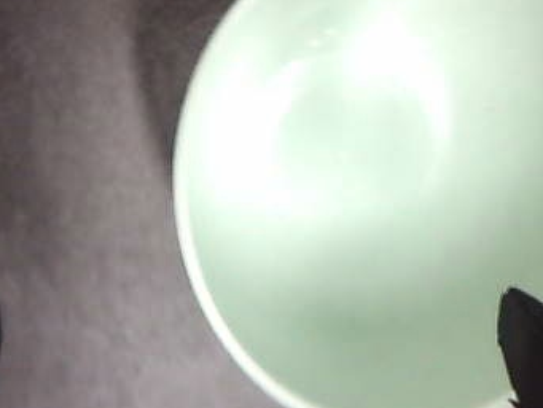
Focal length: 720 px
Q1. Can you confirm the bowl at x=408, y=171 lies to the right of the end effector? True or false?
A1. true

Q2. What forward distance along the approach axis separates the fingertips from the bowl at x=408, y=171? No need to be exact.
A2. The bowl at x=408, y=171: 12 centimeters.

